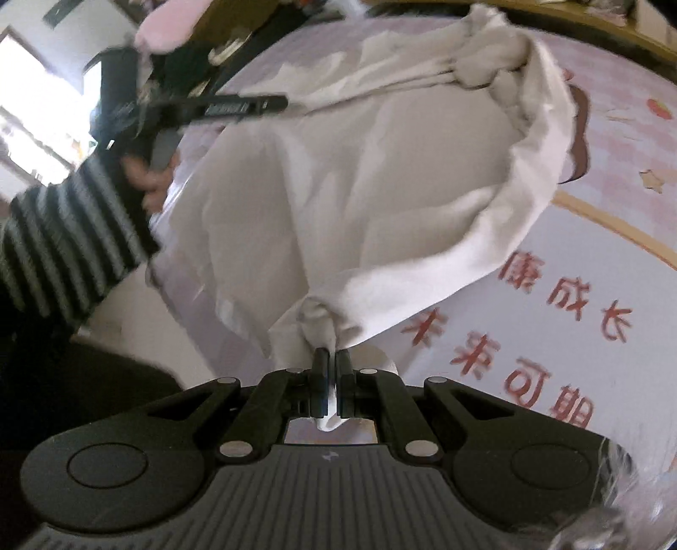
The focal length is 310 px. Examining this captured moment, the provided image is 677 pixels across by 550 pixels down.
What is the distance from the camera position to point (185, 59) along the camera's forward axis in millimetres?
612

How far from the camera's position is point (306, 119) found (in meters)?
0.322

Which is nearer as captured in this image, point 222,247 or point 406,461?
point 406,461

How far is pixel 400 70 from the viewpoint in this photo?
0.963 feet

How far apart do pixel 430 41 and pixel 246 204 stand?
1.028 ft

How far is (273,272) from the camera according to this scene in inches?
9.67

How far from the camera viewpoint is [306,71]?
0.391 meters

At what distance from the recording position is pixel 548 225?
6.43 inches

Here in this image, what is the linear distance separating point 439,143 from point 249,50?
604 mm

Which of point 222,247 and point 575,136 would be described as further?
point 222,247

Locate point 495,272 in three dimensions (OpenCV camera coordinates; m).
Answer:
(0.097, -0.006, 0.166)

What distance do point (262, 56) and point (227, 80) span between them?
103 mm

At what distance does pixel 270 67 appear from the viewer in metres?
0.473

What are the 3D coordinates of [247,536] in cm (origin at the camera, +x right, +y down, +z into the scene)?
(-1.2, 3.7, 3.4)

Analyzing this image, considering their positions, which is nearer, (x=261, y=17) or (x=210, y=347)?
(x=210, y=347)

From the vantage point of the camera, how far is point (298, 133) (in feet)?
1.022

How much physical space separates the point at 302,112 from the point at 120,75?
0.209 metres

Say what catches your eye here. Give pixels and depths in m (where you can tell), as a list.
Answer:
- white garment (360, 191): 0.242 m
- striped sleeve (68, 237)
